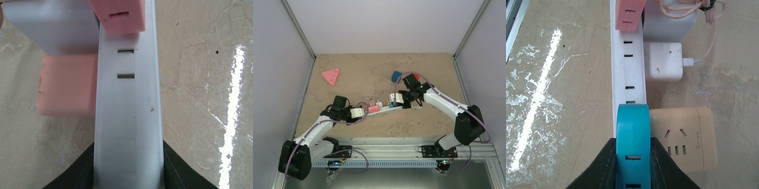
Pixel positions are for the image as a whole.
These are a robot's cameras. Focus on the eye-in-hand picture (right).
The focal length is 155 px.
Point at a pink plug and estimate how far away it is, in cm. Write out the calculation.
Pixel: (628, 14)
Endpoints: (615, 15), (640, 15)
Size in pixels = 640 - 615 = 25 px
Physical size ≈ 2.1 cm
Depth = focal length * physical size / size in pixels = 155 * 2.1 / 25 = 13.0 cm
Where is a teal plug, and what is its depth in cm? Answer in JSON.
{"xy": [632, 134], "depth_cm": 8.6}
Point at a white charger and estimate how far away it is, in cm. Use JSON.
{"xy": [662, 61], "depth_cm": 16.4}
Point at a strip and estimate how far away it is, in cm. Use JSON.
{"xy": [627, 67], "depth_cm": 13.6}
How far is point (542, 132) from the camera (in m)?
0.193
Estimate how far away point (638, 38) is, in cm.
14.5
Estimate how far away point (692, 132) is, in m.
0.137
